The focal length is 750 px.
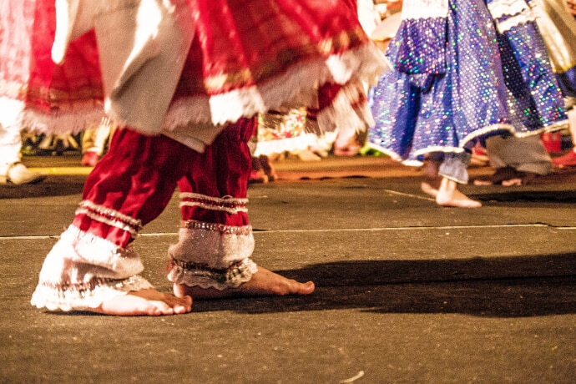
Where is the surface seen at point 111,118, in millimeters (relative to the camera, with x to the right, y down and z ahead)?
(-284, -117, 1208)

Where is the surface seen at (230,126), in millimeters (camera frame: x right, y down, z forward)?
(-108, -124, 1422)

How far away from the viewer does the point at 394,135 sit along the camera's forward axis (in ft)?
10.0

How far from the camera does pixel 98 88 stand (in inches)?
51.1

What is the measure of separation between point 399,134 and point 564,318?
72.8 inches

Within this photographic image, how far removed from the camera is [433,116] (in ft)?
9.59

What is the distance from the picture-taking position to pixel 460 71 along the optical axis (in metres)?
2.86

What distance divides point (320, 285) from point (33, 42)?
0.72m

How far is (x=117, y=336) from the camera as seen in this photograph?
3.78 ft

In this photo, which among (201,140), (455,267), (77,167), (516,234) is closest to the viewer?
(201,140)

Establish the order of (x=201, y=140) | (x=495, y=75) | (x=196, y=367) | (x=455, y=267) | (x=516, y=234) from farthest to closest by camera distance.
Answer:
(x=495, y=75) > (x=516, y=234) > (x=455, y=267) > (x=201, y=140) > (x=196, y=367)

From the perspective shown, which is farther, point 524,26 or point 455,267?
point 524,26

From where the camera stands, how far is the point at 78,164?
5.75 m

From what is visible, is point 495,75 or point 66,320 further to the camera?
point 495,75

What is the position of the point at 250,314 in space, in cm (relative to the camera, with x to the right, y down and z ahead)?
(-7, 21, 130)

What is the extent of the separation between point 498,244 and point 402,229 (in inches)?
13.2

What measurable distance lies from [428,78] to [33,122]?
195cm

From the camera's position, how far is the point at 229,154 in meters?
1.44

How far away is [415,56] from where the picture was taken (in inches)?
115

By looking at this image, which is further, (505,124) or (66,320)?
(505,124)

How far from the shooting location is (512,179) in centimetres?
380

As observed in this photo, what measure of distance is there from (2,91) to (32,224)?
113 centimetres

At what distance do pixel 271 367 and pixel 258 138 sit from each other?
9.37ft
